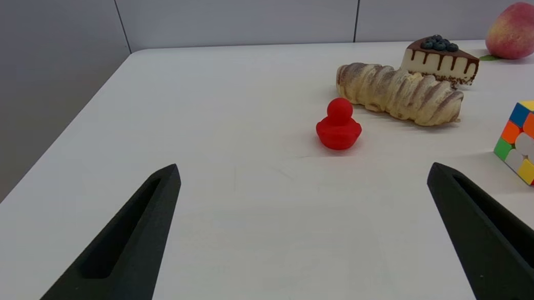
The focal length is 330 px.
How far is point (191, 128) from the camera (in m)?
0.38
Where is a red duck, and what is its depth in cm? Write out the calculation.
Position in the image: (338, 127)
Edges: (327, 148), (352, 105)
Apparent size = √((352 - 327)² + (148 - 105)²) = 50 px
Physical size ≈ 4.9 cm
Distance from the camera = focal length × physical size / apparent size = 330 × 4.9 / 50 = 32.3 cm
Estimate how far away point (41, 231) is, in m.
0.26
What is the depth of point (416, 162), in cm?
32.1
